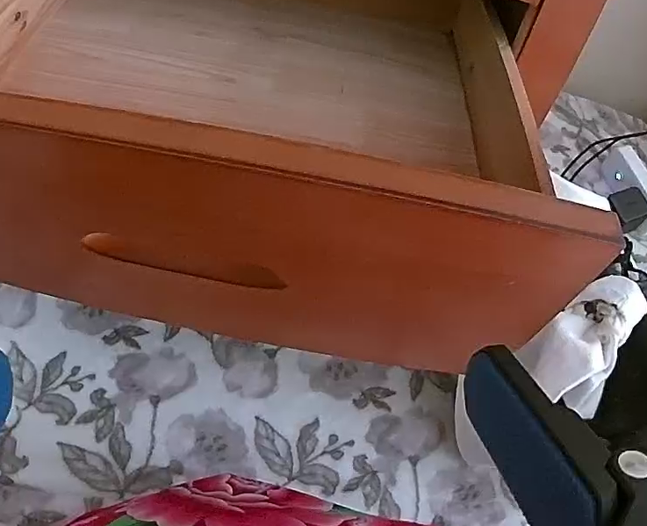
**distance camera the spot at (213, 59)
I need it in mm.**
375

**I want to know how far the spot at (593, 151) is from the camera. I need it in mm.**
691

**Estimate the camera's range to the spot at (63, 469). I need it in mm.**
353

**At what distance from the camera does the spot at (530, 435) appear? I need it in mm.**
92

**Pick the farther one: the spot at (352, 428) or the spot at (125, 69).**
spot at (352, 428)

